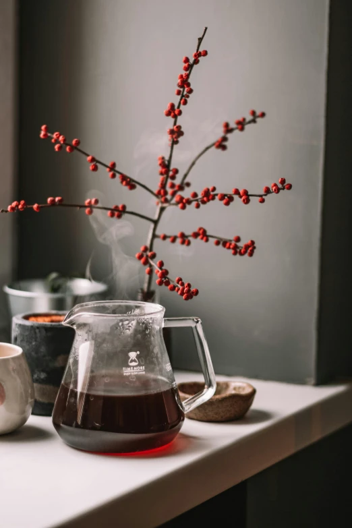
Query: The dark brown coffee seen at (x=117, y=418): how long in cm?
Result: 11.4 cm
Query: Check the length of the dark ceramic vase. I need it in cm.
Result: 10.0 cm
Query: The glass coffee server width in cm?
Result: 12.8 cm
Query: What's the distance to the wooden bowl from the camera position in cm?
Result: 98.7 cm
